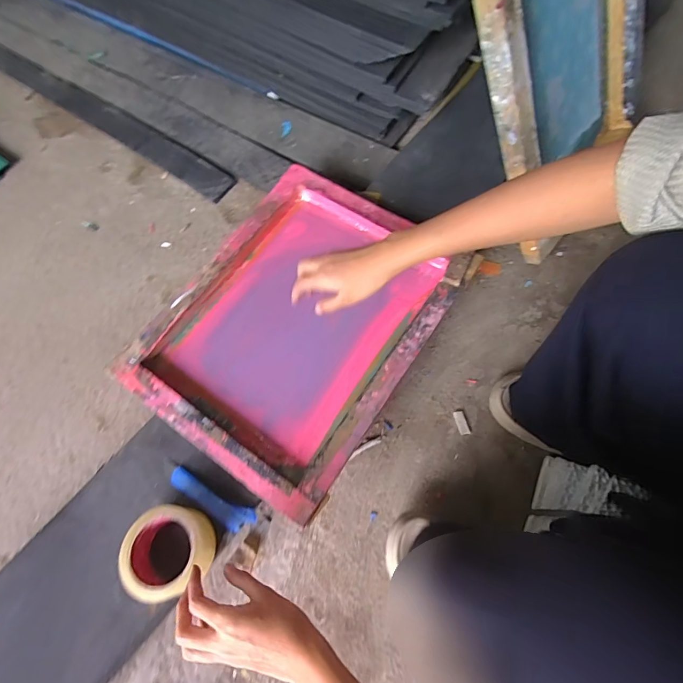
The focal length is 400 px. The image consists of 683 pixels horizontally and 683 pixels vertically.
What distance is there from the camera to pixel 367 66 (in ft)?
2.284

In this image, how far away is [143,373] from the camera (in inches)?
22.29

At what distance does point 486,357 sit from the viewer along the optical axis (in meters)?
0.658

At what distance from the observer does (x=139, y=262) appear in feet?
2.430

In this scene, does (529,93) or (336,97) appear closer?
(529,93)

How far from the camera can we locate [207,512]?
513 mm

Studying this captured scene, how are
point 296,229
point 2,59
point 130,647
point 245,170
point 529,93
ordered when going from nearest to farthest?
1. point 130,647
2. point 529,93
3. point 296,229
4. point 245,170
5. point 2,59

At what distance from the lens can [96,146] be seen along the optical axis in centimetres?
84.6

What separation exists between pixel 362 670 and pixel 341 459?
26.6cm

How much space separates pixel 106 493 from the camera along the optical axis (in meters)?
0.531

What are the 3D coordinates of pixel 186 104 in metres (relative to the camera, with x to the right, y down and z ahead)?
(-0.334, -0.510, 0.861)

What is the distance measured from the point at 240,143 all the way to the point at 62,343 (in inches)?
20.09

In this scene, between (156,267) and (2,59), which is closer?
(156,267)

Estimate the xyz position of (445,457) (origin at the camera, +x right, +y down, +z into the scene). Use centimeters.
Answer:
(15.6, 17.6, 59.9)

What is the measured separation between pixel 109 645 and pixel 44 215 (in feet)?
2.504

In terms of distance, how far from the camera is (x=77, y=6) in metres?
1.036

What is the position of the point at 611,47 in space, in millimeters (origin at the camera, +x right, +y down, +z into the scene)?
(467, -508, 717)

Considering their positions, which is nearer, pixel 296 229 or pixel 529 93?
pixel 529 93

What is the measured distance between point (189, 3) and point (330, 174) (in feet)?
1.611

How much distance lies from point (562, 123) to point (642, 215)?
508mm

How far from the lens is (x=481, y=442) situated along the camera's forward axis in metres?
0.607

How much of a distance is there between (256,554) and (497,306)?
55.0cm

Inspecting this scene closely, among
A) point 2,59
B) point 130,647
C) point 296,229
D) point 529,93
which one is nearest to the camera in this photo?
point 130,647
